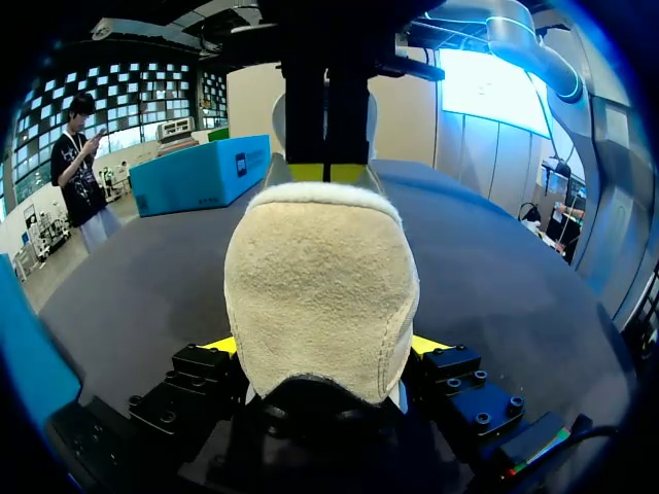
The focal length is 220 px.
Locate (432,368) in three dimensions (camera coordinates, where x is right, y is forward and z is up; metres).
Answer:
(0.036, 0.061, -0.040)

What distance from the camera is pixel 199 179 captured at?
0.377 meters

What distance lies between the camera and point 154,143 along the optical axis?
2.701 metres

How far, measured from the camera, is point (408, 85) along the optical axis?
1539 mm

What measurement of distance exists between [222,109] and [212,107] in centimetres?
38.5

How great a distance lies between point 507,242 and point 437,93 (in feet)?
6.917

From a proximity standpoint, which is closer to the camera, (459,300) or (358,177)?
(358,177)

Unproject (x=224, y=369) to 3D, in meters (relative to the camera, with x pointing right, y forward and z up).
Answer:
(-0.038, 0.065, -0.044)

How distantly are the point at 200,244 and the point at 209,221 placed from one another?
88 mm

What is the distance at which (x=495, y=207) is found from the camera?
15.91 inches

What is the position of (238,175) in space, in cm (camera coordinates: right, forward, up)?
(-20.7, 45.3, 17.7)

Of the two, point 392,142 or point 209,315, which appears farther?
point 392,142

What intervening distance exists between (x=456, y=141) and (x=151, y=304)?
2.372 m

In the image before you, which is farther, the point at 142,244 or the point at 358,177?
the point at 142,244

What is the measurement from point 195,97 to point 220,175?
7.178 m

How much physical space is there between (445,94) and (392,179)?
1.707 meters

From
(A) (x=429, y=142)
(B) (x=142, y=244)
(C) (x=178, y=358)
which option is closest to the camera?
(C) (x=178, y=358)

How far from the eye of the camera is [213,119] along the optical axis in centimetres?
485.9

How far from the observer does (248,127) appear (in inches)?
86.36

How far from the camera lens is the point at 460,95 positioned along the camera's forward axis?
1.260 meters

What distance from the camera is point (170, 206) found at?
0.406 m

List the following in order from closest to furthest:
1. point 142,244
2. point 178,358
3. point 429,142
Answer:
point 178,358 → point 142,244 → point 429,142

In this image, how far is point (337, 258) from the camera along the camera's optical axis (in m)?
0.053
